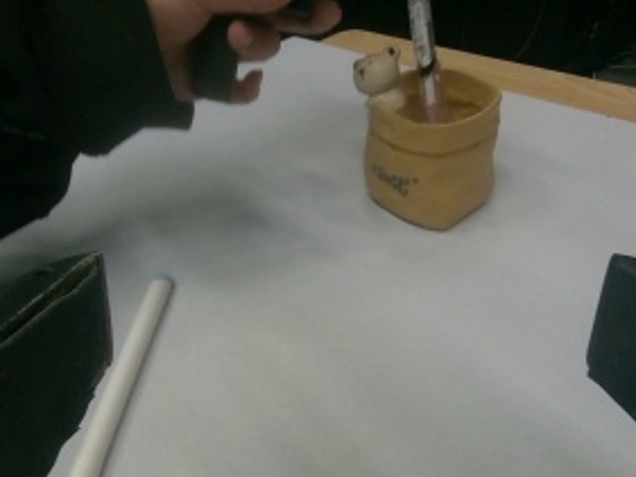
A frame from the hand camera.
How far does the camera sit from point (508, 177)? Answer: 0.350m.
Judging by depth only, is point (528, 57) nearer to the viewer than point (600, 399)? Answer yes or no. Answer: No.
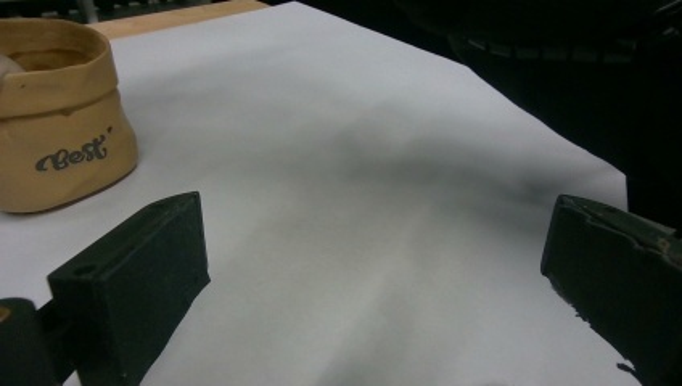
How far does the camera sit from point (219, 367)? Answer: 0.150m.
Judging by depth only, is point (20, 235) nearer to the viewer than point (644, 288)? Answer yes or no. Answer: No.
